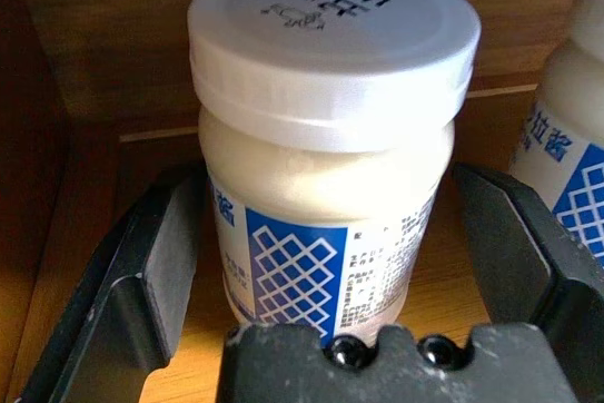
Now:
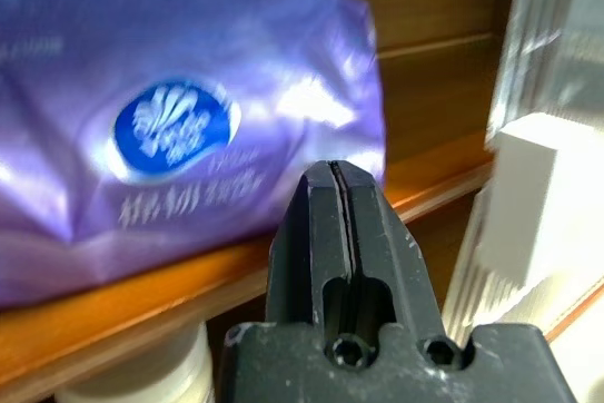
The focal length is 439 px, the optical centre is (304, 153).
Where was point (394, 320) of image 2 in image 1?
on the gripper
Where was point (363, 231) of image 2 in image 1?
on the gripper
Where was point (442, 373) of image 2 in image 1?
on the gripper
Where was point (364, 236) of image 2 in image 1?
on the gripper
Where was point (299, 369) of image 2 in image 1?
on the gripper
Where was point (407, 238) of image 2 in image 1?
on the gripper
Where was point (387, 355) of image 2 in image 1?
on the gripper
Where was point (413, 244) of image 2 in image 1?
on the gripper
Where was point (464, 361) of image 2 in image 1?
on the gripper
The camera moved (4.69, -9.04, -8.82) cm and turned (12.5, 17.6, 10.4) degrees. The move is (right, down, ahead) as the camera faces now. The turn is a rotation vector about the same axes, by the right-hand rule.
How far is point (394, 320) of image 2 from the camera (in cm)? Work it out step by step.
Match in image 1: it moves with the camera, so can't triangulate
Depth by eye ≈ 6.6 cm
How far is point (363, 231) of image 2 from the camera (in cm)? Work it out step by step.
Match in image 1: it moves with the camera, so can't triangulate
Depth by eye ≈ 7.8 cm
